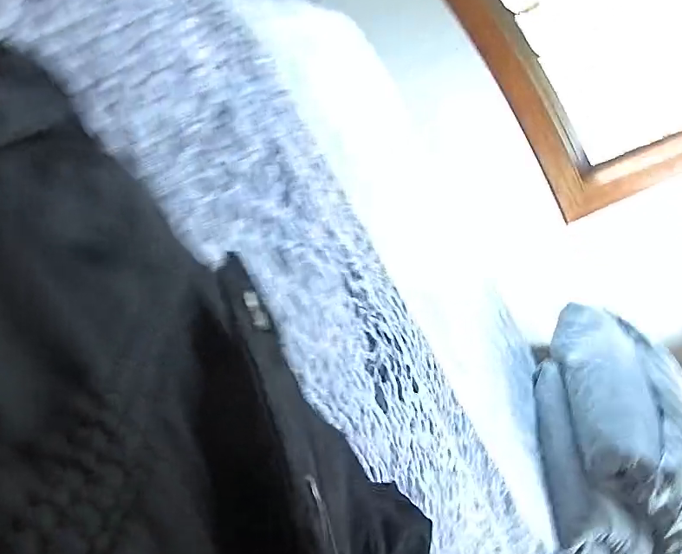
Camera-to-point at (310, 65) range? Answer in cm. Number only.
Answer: 89
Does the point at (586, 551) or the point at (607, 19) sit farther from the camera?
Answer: point at (607, 19)
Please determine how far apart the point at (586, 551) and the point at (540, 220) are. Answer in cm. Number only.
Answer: 138
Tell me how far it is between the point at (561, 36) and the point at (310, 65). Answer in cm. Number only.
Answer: 157
